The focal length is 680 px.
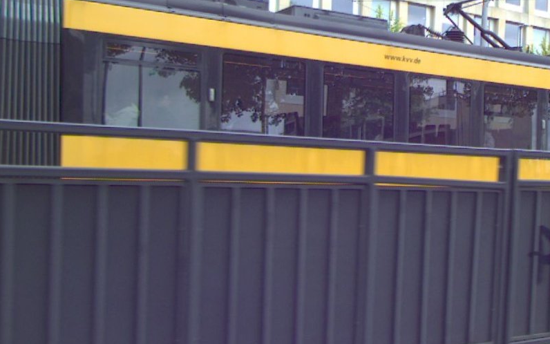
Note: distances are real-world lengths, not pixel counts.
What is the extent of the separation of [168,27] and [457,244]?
8213 mm

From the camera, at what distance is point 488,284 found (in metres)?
2.89

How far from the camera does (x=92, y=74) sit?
9.91 metres

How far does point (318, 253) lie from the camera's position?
250 centimetres

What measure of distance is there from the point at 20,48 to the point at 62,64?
55cm

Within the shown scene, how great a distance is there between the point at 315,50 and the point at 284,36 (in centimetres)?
58

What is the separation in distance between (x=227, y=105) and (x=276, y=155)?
1068 millimetres

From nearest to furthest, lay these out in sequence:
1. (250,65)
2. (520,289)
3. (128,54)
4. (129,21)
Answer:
(520,289) → (129,21) → (128,54) → (250,65)

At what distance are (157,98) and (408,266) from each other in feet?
26.8

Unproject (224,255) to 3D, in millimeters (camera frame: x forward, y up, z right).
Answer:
(2344, -274, -167)

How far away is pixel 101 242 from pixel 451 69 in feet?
36.8

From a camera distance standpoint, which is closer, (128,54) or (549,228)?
(549,228)

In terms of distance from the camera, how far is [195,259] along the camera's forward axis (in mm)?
2320

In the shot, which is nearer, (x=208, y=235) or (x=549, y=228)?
(x=208, y=235)

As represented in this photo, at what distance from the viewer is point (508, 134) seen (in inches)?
521

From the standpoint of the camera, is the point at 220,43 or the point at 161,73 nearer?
the point at 220,43

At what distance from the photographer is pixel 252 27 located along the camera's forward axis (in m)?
10.8

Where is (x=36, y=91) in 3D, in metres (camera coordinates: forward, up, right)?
(9.78, 1.05, -3.21)

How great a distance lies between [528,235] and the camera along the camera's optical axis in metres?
2.95

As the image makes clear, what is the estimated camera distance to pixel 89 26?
9841mm

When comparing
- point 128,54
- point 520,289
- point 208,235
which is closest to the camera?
point 208,235

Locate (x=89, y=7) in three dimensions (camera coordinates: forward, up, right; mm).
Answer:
(9856, 2187, -2526)

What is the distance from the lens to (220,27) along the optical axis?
34.8 ft
